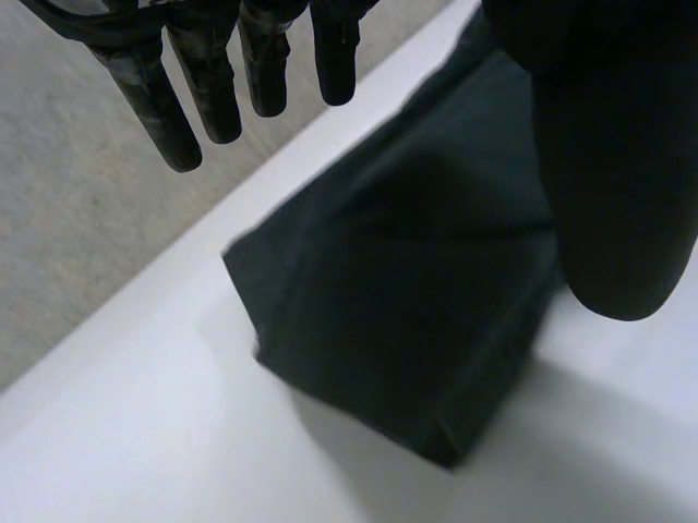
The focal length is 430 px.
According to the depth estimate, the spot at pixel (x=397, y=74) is 0.595 m from the camera.
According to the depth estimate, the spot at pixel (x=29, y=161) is 0.481 m from the camera.
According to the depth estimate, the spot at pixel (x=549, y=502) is 0.203 m from the camera.
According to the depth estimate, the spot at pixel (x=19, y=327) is 0.512 m from the camera.
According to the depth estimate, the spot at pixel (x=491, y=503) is 0.212 m from the camera.
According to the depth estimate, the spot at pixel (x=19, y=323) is 0.511 m from the camera.
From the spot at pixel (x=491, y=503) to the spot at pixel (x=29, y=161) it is 0.562 m.
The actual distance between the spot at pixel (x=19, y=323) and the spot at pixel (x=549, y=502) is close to 0.584 m.
